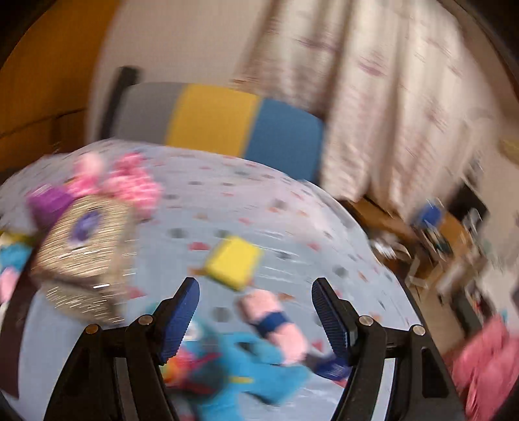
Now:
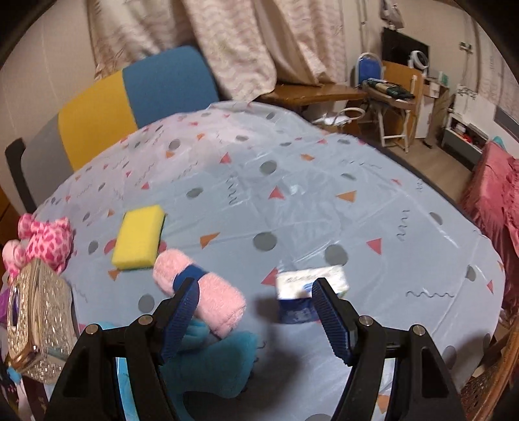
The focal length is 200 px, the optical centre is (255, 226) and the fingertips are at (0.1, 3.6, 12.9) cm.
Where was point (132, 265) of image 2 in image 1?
[220, 278]
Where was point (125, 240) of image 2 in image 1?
[226, 257]
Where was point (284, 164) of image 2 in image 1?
[349, 275]
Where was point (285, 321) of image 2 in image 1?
[319, 374]
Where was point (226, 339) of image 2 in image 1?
[286, 367]
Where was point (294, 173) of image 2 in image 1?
[352, 284]
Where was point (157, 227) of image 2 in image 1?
[254, 265]
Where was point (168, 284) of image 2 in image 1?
[255, 313]
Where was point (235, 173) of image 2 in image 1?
[318, 262]
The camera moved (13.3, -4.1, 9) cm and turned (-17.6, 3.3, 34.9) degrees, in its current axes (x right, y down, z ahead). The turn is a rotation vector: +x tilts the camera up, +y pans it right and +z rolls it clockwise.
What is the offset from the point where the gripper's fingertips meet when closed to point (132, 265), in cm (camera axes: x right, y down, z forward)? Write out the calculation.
In image 1: (220, 278)
Lens distortion: too large to triangulate
Depth by eye ≈ 23.7 cm
Right of the camera ≈ -17.1 cm
Down from the camera ≈ 5.5 cm
From the fingertips = (right, down, depth) − fingertips = (-17.1, 5.5, 23.7) − (0.1, 3.6, 12.9) = (-17.2, 1.9, 10.8) cm
Between the fingers? no
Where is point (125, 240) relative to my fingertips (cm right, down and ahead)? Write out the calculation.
In image 1: (226, 257)
Lens distortion: too large to triangulate
Depth by eye ≈ 25.0 cm
Right of the camera ≈ -19.2 cm
Down from the camera ≈ 2.2 cm
From the fingertips = (right, down, depth) − fingertips = (-19.2, 2.2, 25.0) − (0.1, 3.6, 12.9) = (-19.3, -1.4, 12.1) cm
Between the fingers? no
